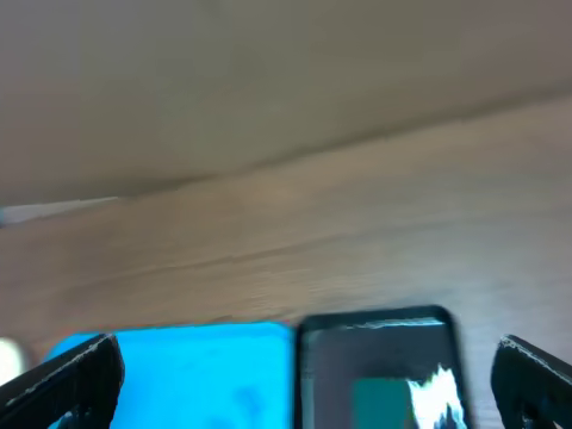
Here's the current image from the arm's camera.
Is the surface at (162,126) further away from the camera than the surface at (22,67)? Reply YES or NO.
YES.

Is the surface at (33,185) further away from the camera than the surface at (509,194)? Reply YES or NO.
YES.

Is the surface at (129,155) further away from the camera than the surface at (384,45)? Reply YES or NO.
YES.

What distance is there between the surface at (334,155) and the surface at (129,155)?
About 0.336 m.

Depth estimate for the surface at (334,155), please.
About 0.614 m.

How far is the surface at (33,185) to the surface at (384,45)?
About 0.669 m.

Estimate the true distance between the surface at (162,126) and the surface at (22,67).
About 0.177 m.

